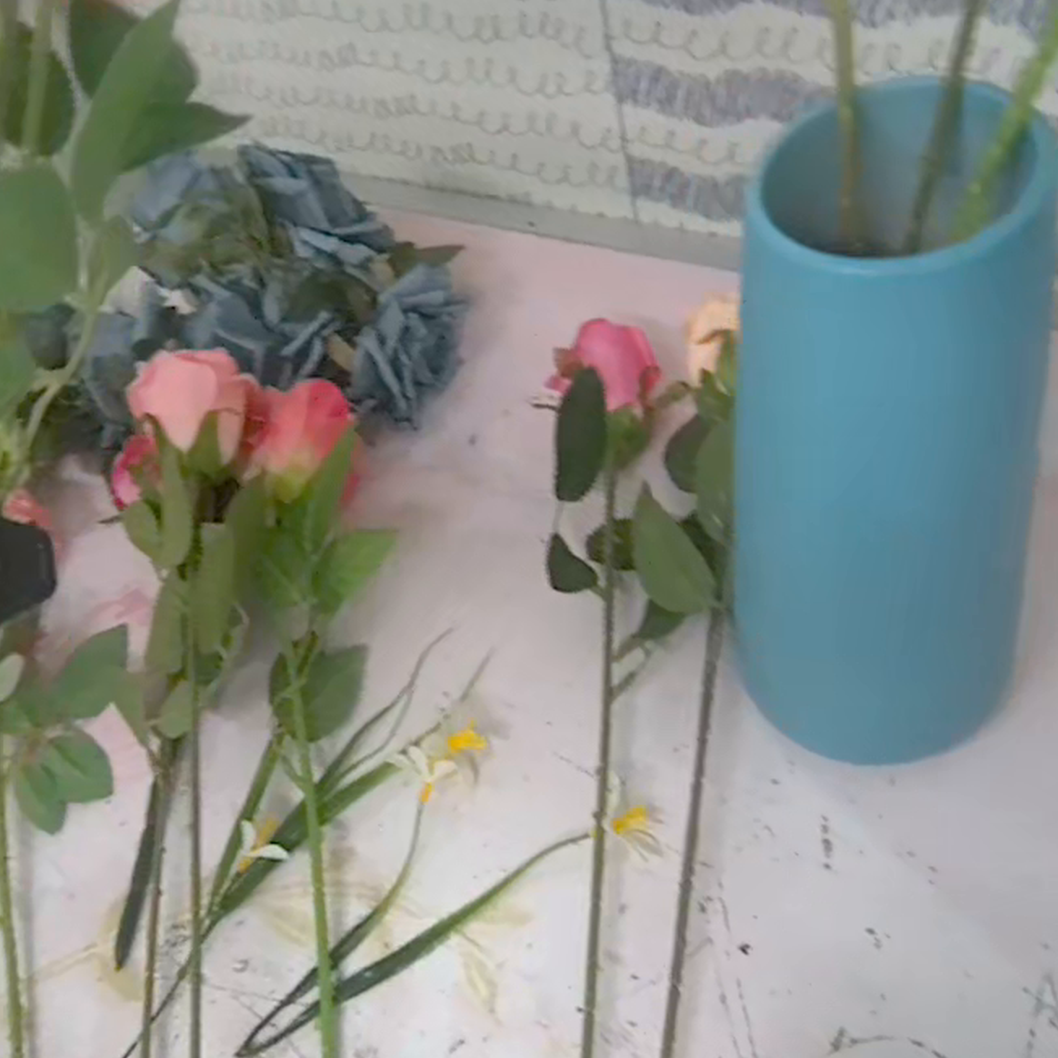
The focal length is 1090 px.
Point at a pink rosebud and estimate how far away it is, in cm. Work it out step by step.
Position in the image: (185, 395)
Edges: (145, 364), (245, 430)
Apparent size = √((245 − 145)² + (430 − 364)²) = 120 px
Physical size ≈ 5.6 cm
Depth = focal length × physical size ÷ apparent size = 1090 × 5.6 ÷ 120 = 50.9 cm
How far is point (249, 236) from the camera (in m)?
0.577
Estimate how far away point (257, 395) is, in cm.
52.4
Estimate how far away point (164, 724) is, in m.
0.485
